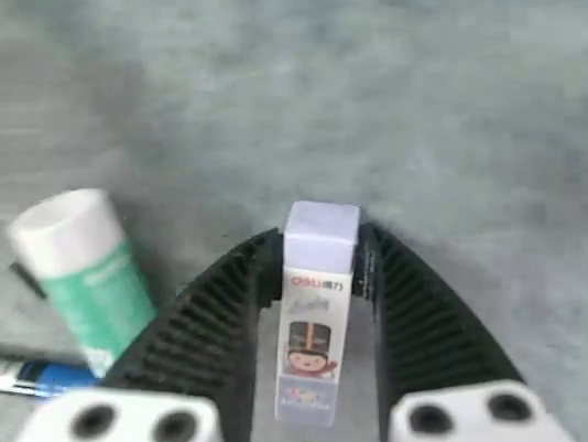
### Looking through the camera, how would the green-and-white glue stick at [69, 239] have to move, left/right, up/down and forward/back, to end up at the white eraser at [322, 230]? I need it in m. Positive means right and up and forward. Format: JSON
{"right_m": 0.054, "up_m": 0.002, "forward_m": 0.003}

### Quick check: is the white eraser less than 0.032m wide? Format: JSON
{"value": true}

